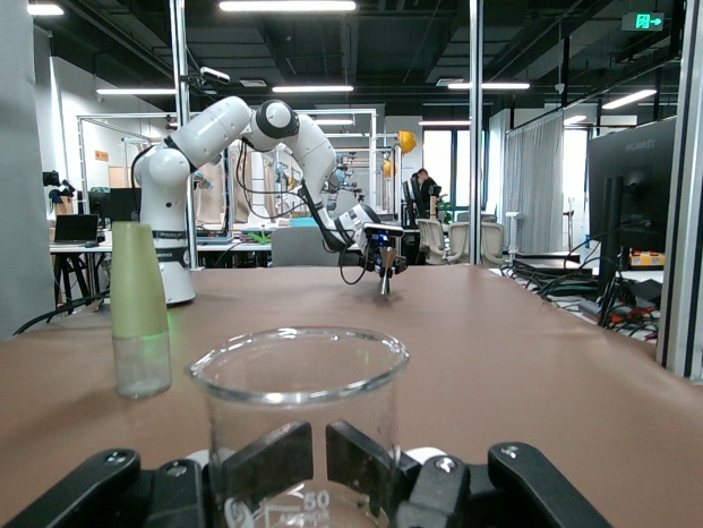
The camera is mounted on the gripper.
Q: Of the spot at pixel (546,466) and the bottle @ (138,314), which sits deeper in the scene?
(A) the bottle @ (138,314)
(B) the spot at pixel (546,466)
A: (A) the bottle @ (138,314)
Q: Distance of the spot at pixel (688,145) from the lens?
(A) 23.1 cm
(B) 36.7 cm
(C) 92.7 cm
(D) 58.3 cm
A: (D) 58.3 cm
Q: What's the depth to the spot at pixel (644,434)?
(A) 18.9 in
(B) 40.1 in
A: (A) 18.9 in
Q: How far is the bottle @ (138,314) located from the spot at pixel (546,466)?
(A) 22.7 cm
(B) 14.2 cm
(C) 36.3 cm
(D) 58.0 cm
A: (D) 58.0 cm
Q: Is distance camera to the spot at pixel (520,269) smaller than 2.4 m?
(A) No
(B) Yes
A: (B) Yes
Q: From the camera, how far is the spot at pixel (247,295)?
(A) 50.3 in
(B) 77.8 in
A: (A) 50.3 in
